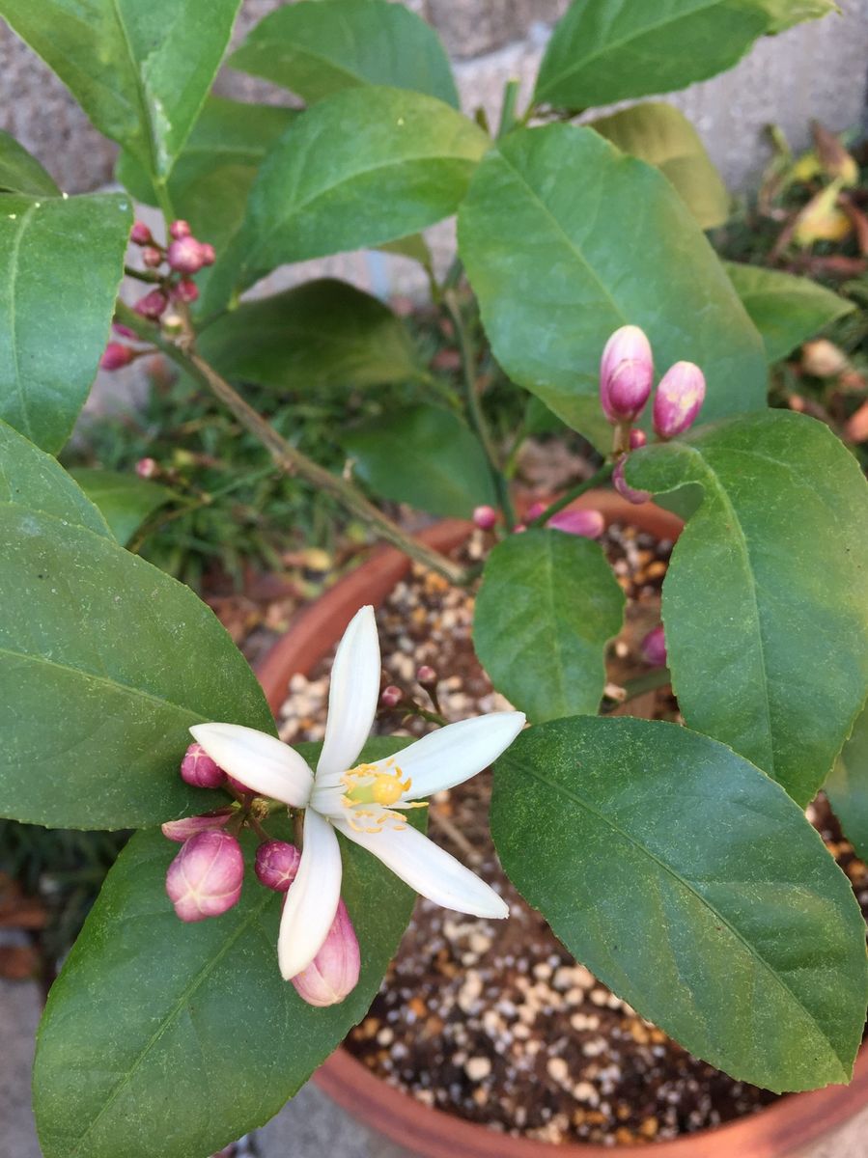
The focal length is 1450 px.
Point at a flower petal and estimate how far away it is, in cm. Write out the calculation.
Position in the image: (351, 697)
Endpoints: (333, 783), (370, 607)
Size in pixels = √((370 - 333)² + (783 - 607)²) = 180 px
Physical size ≈ 2.7 cm
Depth = focal length × physical size / size in pixels = 1450 × 2.7 / 180 = 21.8 cm
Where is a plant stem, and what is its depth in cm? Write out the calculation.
Position in the image: (289, 451)
Endpoints: (119, 308), (462, 583)
Size in pixels = √((462 - 119)² + (583 - 308)²) = 440 px
Physical size ≈ 8.7 cm
Depth = focal length × physical size / size in pixels = 1450 × 8.7 / 440 = 28.7 cm
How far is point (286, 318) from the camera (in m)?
0.320
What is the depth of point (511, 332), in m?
0.252
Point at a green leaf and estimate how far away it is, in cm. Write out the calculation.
Position in the image: (597, 273)
Endpoints: (479, 167), (757, 407)
Size in pixels = √((757 - 479)² + (407 - 167)²) = 367 px
Physical size ≈ 6.4 cm
Depth = focal length × physical size / size in pixels = 1450 × 6.4 / 367 = 25.3 cm
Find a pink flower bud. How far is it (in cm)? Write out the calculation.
Position in the image: (331, 965)
Endpoints: (317, 1006), (346, 905)
Size in pixels = √((346 - 317)² + (1006 - 905)²) = 105 px
Physical size ≈ 1.4 cm
Depth = focal length × physical size / size in pixels = 1450 × 1.4 / 105 = 19.3 cm
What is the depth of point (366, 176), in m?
0.255
